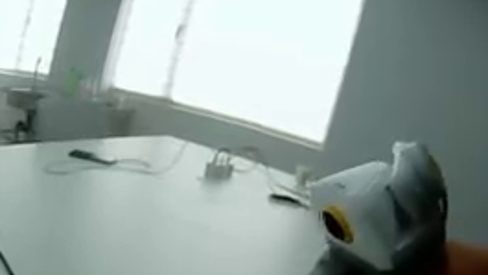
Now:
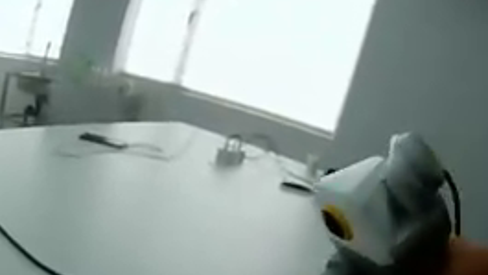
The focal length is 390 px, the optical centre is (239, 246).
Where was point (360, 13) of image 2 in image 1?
[346, 23]
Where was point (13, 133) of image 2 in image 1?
[5, 150]
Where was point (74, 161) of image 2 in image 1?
[64, 178]
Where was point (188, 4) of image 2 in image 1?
[176, 18]
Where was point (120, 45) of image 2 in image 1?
[109, 59]
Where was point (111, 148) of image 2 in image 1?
[100, 164]
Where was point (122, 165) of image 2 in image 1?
[111, 180]
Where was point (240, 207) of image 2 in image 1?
[229, 221]
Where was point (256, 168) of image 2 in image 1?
[246, 181]
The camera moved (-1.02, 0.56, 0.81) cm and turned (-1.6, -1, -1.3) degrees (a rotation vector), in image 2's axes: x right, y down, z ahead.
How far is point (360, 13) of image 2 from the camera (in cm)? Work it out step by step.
Match in image 1: (346, 23)
Lens distortion: too large to triangulate
Estimated depth ≈ 208.9 cm
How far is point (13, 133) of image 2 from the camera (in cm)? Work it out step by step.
Match in image 1: (5, 150)
Lens distortion: too large to triangulate
Estimated depth ≈ 109.5 cm
